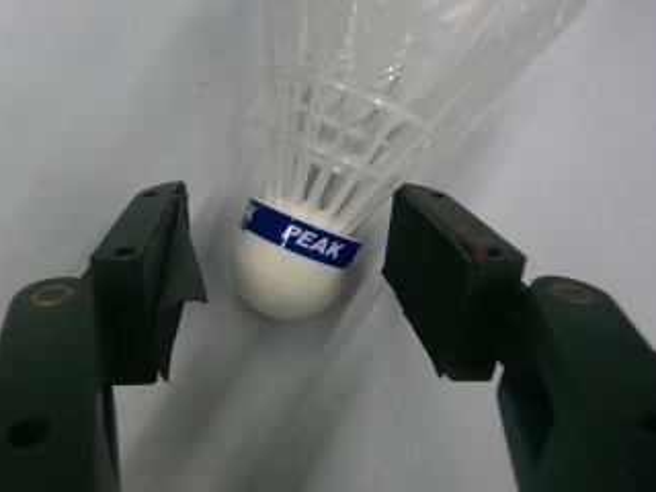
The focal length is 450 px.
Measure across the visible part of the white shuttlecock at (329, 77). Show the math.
True size ~ 3.5 cm
Edges: (269, 26), (425, 159)
Apparent size = sqrt((425 - 269)**2 + (159 - 26)**2) = 205 px
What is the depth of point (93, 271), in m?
0.066
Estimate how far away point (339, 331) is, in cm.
11.1
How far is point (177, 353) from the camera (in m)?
0.107
